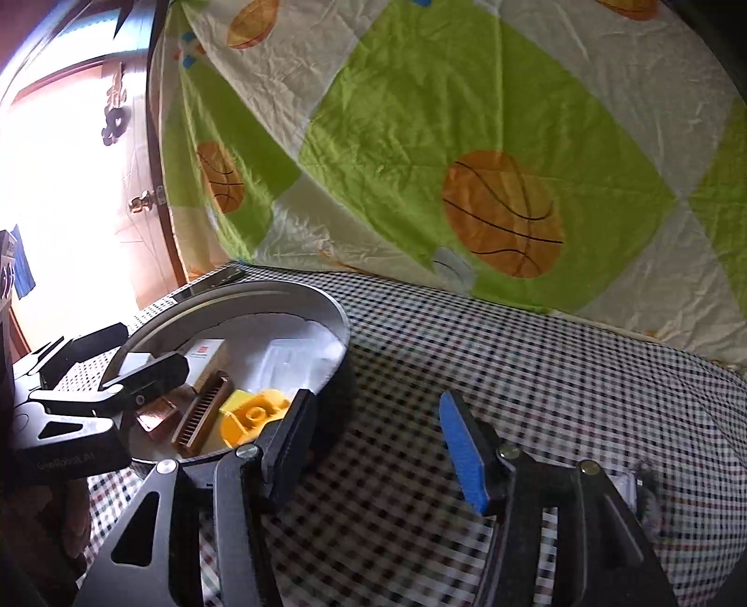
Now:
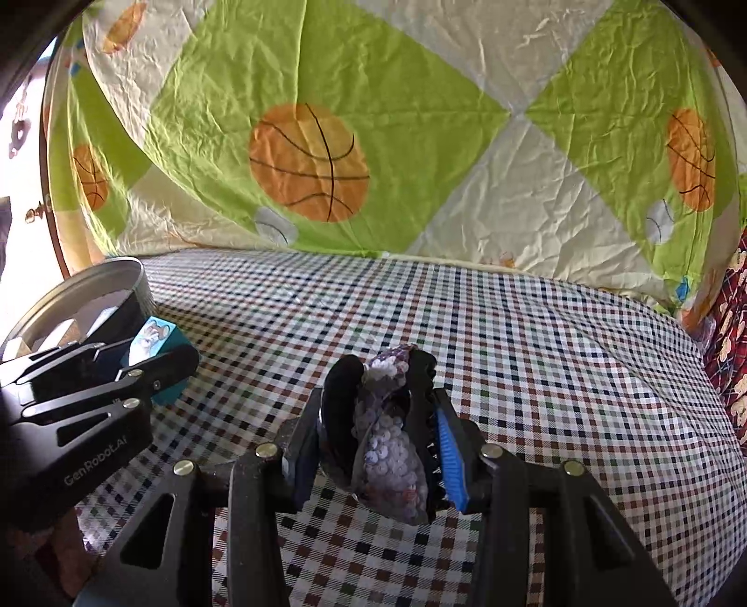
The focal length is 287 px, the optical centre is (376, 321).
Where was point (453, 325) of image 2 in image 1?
[622, 395]
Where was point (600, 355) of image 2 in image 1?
[712, 427]
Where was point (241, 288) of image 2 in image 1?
[432, 334]
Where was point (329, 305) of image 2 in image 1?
[527, 367]
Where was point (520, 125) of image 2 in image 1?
[683, 212]
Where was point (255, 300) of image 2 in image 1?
[453, 352]
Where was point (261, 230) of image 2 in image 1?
[438, 269]
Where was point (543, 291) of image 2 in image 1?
[677, 363]
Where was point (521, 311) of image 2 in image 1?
[664, 384]
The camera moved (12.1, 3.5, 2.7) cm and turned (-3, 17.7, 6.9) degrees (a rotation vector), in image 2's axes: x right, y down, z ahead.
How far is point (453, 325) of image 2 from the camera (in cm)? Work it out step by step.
Same point in image 1: (622, 395)
Lens distortion: too large to triangulate
Depth ≈ 26.3 cm
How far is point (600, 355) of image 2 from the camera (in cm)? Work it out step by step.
Same point in image 1: (712, 427)
Lens distortion: too large to triangulate
Depth ≈ 22.0 cm
